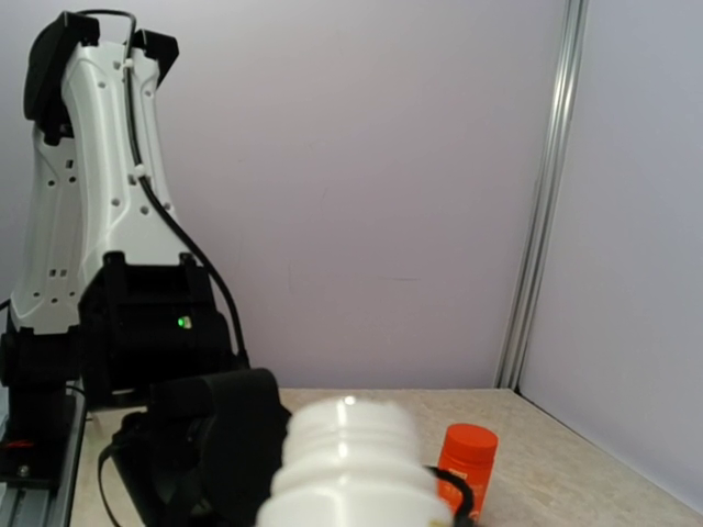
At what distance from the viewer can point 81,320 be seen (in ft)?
0.991

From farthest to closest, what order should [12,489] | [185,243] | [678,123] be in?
[678,123] → [12,489] → [185,243]

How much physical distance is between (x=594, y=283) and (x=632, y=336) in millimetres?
118

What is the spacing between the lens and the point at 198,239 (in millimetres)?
804

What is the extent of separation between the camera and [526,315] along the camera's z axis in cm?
101.8

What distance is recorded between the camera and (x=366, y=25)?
822 mm

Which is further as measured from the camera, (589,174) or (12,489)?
(589,174)

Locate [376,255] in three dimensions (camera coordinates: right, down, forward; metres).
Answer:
(0.049, -0.014, 0.909)

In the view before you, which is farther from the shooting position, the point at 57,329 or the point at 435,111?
the point at 435,111

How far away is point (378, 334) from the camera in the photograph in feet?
3.084

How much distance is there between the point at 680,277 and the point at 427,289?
408 mm

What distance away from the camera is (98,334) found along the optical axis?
0.933 ft

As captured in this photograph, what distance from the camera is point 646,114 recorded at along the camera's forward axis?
0.794 meters

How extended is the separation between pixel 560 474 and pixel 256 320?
1.626ft

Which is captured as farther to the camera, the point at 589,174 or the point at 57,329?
the point at 589,174

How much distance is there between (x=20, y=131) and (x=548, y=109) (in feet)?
2.855

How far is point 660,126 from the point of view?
0.766 metres

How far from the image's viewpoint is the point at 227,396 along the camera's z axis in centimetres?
23.7

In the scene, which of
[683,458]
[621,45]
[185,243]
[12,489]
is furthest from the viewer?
[621,45]

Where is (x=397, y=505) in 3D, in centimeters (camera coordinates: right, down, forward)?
(0.8, 3.6, 7.9)

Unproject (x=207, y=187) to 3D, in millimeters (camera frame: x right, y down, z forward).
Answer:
(-202, -111, 797)

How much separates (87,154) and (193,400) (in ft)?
0.617

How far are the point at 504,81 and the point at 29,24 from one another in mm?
755
